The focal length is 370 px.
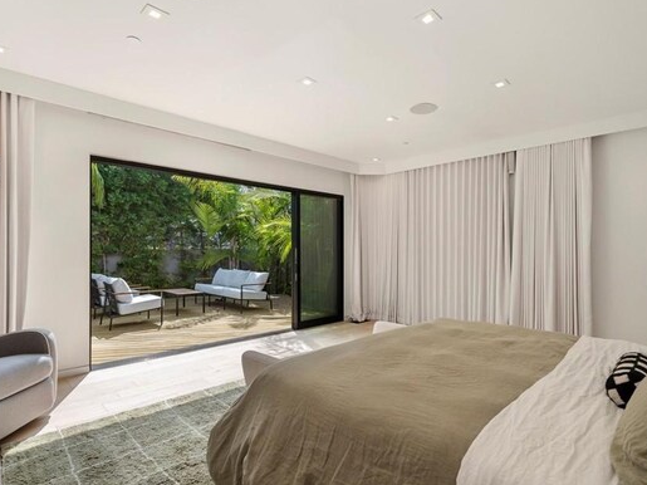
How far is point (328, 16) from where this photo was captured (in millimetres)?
2241

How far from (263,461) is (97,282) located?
5252 mm

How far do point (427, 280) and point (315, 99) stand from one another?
3111 millimetres

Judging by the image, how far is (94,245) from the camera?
7251mm

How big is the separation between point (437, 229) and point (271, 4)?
3.83 m

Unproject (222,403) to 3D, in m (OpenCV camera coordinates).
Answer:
(-0.76, 1.23, 2.83)

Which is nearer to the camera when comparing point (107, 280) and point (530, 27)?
point (530, 27)

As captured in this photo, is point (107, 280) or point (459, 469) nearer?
point (459, 469)

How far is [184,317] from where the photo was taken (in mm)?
6610

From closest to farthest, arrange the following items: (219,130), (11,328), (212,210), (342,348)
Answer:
(342,348)
(11,328)
(219,130)
(212,210)

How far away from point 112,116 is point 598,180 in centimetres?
501

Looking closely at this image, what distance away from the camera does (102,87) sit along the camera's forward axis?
3.33m

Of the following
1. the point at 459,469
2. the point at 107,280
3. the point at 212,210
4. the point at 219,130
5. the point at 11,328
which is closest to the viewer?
the point at 459,469

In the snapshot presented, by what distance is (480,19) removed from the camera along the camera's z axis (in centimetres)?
219

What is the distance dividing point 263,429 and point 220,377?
2.08m

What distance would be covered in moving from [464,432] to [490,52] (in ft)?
8.21

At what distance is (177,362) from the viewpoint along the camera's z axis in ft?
12.8

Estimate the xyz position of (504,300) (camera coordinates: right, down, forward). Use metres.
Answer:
(2.26, 0.73, 4.44)

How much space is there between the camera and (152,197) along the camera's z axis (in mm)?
8001

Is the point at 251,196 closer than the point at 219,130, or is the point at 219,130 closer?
the point at 219,130

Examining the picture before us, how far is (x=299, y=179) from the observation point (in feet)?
17.9

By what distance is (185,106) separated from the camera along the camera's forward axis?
12.2 ft

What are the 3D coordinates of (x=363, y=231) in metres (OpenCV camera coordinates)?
(0.69, -0.18, 6.18)
